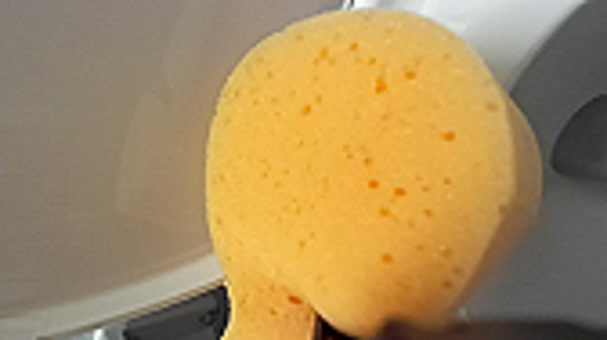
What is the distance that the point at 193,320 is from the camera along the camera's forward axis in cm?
78.9

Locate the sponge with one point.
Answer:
(363,171)
